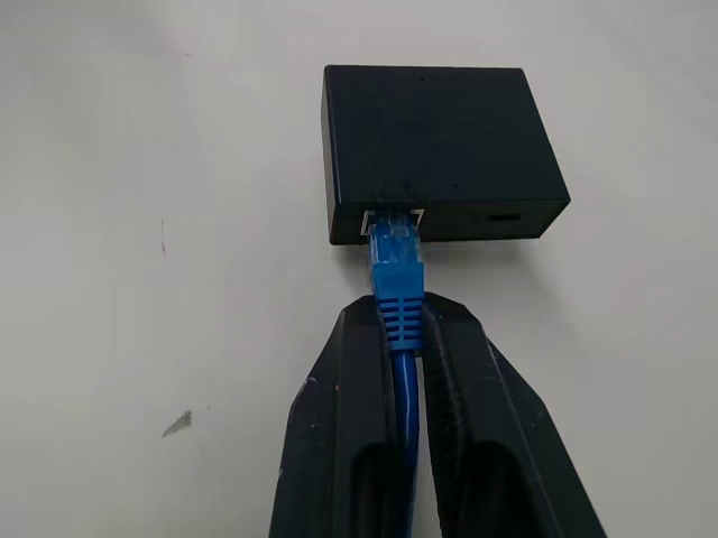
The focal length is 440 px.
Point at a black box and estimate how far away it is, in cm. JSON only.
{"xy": [438, 146], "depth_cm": 10.0}
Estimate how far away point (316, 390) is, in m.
0.07
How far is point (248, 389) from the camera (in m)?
0.11
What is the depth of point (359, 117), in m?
0.10
